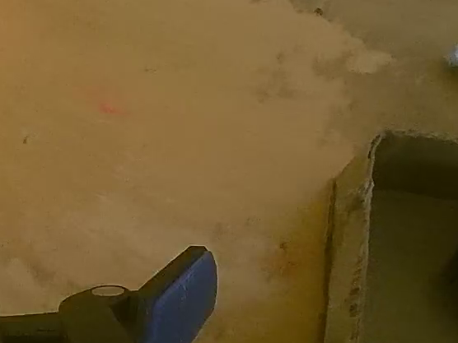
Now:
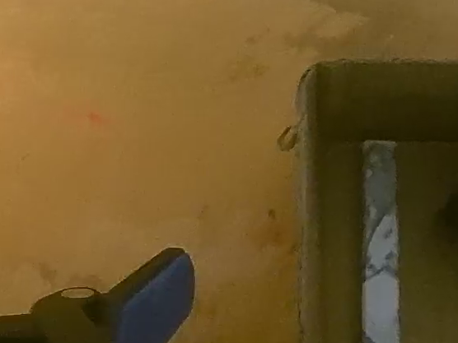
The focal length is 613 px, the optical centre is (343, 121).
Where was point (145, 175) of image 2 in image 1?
[158, 184]
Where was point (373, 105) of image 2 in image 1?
[415, 165]
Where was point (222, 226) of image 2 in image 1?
[234, 250]
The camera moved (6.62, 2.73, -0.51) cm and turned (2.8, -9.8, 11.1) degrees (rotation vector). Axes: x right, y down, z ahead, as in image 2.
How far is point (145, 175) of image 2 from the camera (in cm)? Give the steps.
Same point in image 1: (158, 184)
Lens distortion: too large to triangulate
Estimated depth ~ 28.5 cm
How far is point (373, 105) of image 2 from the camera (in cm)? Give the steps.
Same point in image 1: (415, 165)
Lens distortion: small
With the camera's turn undone = (415, 165) rotated by (-2.8, 9.8, -11.1) degrees = (535, 172)
Disparity in x = 535 - 373 = 162 px
Pixels from centre = 535 - 343 = 192 px
Depth = (focal length * move right - pixels from centre * move ahead) / disparity = (613 * 6.62 - 192 * (-0.51)) / 162 = (4058.06 - (-97.92)) / 162 = 4155.98 / 162 = 25.7 cm
